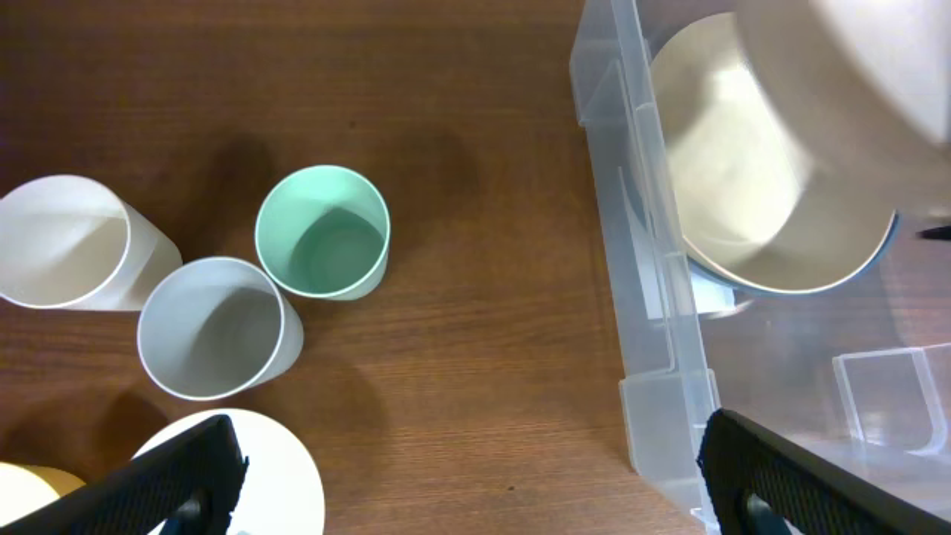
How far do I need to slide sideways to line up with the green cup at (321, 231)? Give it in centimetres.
That's 11.2 centimetres to the left.
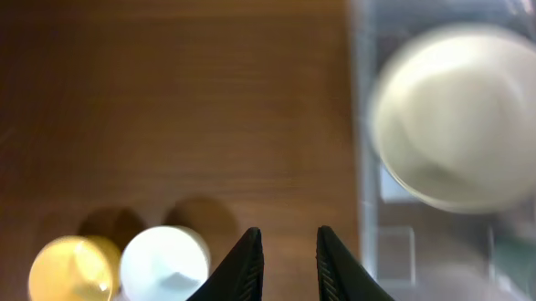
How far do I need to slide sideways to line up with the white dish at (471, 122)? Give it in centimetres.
That's 21.9 centimetres to the right.
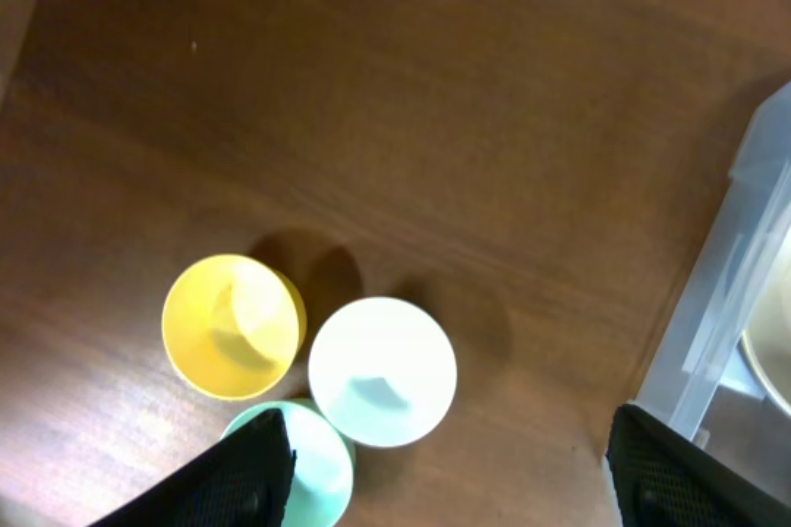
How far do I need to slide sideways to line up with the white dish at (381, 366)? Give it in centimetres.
That's 6.7 centimetres to the left.
